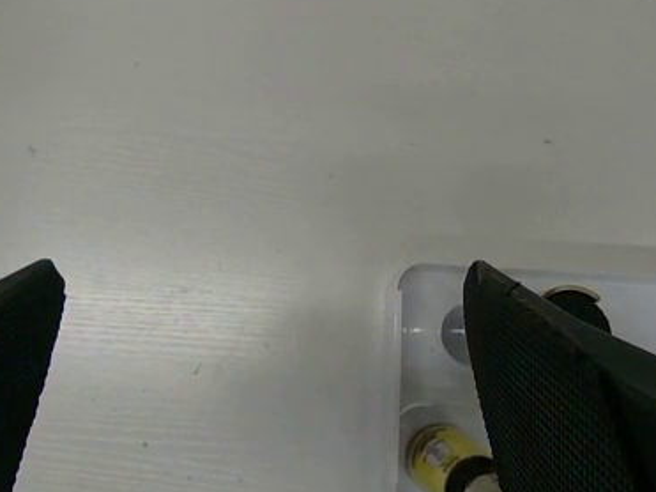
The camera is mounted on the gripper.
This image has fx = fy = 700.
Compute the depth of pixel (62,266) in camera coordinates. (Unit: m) 0.473 m
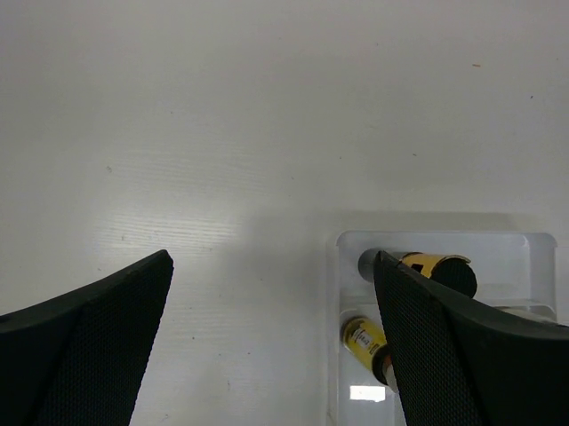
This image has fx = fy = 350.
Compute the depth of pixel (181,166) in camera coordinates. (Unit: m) 0.411 m
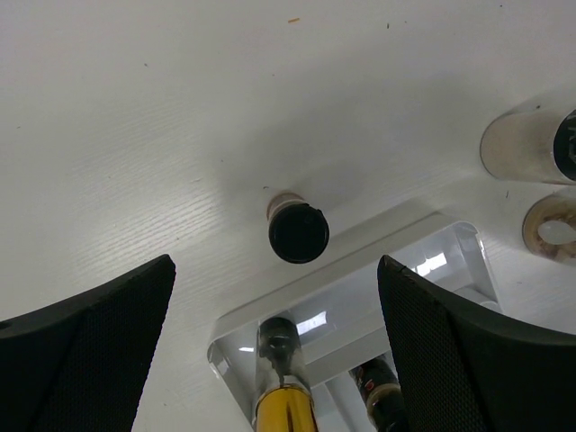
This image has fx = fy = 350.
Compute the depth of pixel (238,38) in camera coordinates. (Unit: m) 0.311 m
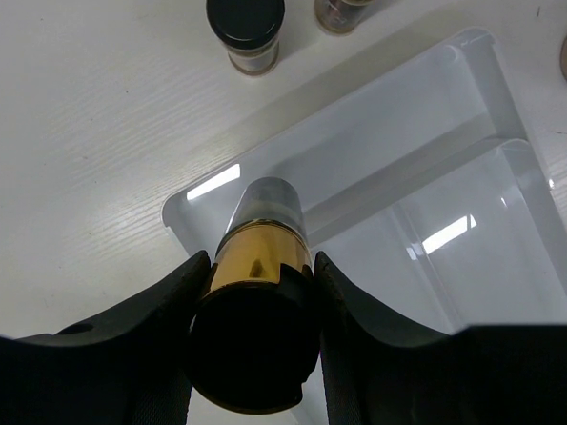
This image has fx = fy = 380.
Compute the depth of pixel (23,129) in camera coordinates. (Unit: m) 0.298 m
